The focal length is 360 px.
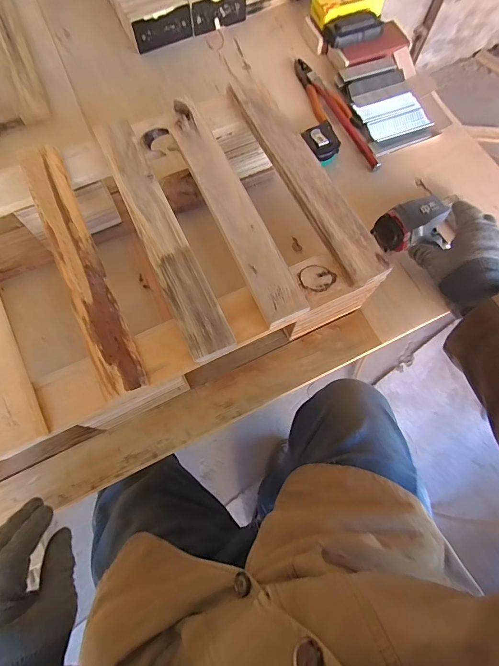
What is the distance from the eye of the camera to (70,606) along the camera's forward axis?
1.055 feet

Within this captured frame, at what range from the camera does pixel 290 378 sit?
49.7 cm

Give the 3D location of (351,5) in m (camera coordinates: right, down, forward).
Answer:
(0.188, -0.602, 0.657)

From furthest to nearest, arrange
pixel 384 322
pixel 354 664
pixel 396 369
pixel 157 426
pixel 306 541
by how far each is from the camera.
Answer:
pixel 396 369, pixel 384 322, pixel 157 426, pixel 306 541, pixel 354 664

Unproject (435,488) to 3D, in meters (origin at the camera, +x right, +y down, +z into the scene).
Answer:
(0.526, 0.441, 1.010)

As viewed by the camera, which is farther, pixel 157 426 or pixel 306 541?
pixel 157 426

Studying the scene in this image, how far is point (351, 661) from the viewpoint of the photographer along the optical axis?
0.671 feet

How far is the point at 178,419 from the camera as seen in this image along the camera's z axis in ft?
1.54

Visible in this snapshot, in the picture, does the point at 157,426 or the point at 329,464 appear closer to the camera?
the point at 157,426

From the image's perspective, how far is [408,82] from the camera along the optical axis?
649 mm

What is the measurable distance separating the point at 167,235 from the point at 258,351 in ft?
0.64

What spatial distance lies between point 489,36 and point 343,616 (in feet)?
6.35

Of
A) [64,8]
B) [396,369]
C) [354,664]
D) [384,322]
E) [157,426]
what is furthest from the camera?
[396,369]

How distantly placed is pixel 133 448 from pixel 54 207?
1.016ft

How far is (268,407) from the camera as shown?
1.07 m

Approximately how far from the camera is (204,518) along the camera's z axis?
543 mm

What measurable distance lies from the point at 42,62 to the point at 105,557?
0.89 metres

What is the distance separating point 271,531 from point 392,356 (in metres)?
0.84

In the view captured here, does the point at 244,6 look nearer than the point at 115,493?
No

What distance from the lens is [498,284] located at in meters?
0.40

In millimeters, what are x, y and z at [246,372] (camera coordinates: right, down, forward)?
(-4, 54, 493)

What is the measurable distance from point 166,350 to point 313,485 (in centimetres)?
30.5

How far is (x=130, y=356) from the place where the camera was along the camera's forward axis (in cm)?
37.9
